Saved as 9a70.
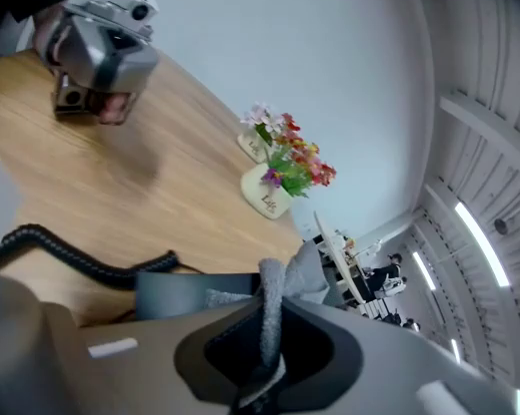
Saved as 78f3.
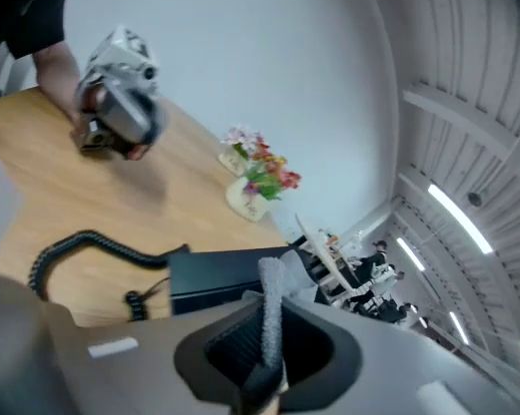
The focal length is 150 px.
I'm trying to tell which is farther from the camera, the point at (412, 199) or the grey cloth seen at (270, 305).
The point at (412, 199).
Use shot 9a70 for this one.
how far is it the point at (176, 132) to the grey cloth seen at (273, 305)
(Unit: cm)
31.9 centimetres.
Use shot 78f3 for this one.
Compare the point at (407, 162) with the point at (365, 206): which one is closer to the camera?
The point at (407, 162).
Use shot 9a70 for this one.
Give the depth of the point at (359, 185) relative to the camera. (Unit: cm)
184.5 centimetres.
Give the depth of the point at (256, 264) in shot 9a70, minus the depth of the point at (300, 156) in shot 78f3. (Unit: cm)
-137.8 centimetres.
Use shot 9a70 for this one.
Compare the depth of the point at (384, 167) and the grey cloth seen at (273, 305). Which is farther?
The point at (384, 167).
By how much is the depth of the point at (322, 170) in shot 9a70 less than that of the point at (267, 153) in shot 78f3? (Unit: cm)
10.2 centimetres.
